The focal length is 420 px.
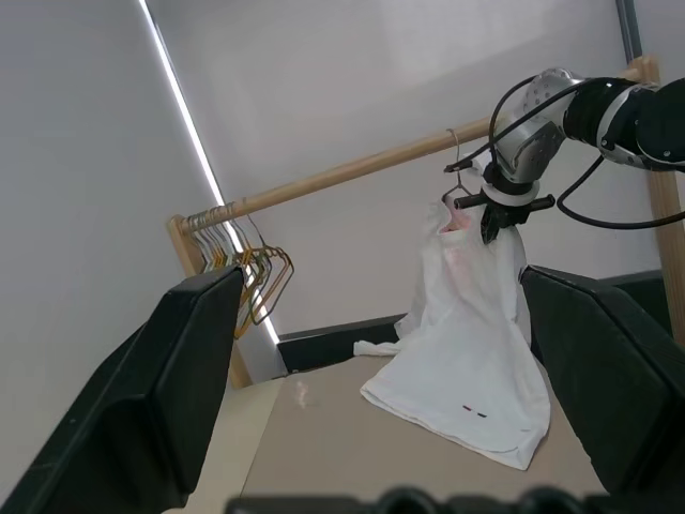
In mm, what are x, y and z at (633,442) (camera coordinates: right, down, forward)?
(46, 30, 66)

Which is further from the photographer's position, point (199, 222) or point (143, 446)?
point (199, 222)

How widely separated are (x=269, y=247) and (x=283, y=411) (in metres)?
0.331

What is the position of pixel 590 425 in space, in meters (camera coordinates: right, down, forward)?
(0.046, 0.032, 0.078)

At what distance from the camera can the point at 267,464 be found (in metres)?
0.529

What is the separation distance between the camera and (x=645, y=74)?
1.630 ft

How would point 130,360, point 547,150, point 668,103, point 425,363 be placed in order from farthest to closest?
point 425,363
point 547,150
point 668,103
point 130,360

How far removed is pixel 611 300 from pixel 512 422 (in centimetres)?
44.5

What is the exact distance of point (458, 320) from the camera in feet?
2.106

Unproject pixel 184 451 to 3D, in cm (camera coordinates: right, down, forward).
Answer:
(-2.7, 3.3, 7.0)

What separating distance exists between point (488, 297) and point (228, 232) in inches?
18.32

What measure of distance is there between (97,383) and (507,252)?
0.570m

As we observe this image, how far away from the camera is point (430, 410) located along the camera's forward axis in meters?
0.525

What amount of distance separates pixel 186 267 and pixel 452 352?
477 mm

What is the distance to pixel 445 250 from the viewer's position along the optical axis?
64.7cm

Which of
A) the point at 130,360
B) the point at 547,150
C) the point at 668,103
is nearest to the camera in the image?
the point at 130,360

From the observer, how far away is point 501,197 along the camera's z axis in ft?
1.672

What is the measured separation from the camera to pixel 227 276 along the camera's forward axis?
0.094 meters

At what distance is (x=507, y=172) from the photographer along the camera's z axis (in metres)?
0.477

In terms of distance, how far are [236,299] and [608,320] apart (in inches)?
2.98

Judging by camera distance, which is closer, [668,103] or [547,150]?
[668,103]

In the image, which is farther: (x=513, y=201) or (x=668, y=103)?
(x=513, y=201)

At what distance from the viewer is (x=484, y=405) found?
502 mm
